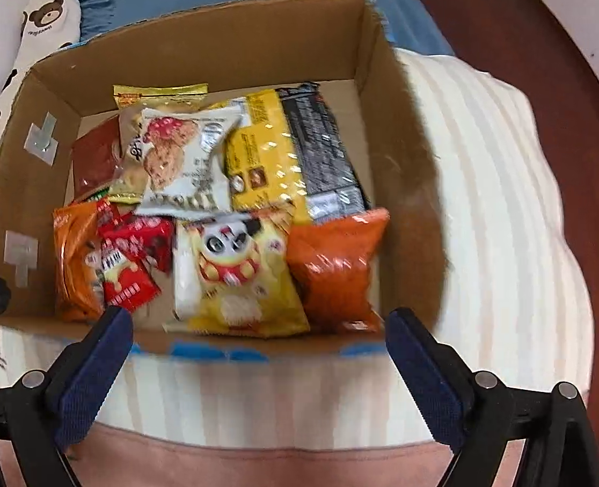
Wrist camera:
Which has the larger distance to the camera, the yellow panda packet @ (239, 277) or the spot at pixel (31, 368)?
The spot at pixel (31, 368).
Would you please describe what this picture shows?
An open cardboard box holding colourful packets rests on striped fabric, with two dark gripper fingers in view near the bottom.
What's the camera depth reading for the red packet @ (137, 250) (centimeters)?
24.9 centimeters.
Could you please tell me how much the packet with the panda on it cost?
Sorry, the photo can't tell me.
How far away from the viewer does the open cardboard box @ (400, 153) sit (centimeters)?
21.1 centimeters.
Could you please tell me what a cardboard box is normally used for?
Storing or carrying things.
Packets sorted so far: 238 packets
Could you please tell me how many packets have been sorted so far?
So far, 238 packets have been sorted.
